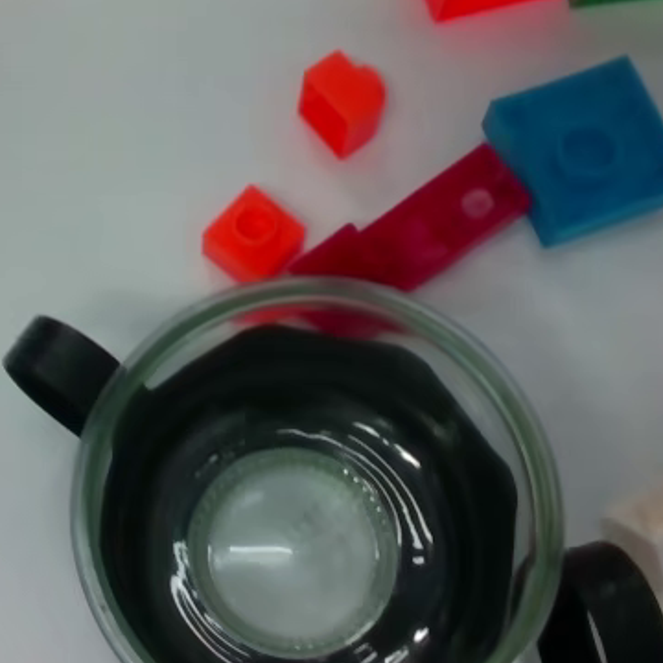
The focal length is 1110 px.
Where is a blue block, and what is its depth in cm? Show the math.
Position in the image: (584, 139)
Endpoints: (554, 83), (622, 220)
Size in pixels = √((622 − 554)² + (220 − 83)²) = 153 px
Actual size ≈ 3.2 cm
Depth = focal length × actual size ÷ size in pixels = 1110 × 3.2 ÷ 153 = 23.2 cm
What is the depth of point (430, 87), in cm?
24.8
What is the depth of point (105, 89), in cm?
24.7
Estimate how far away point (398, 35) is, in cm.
25.2
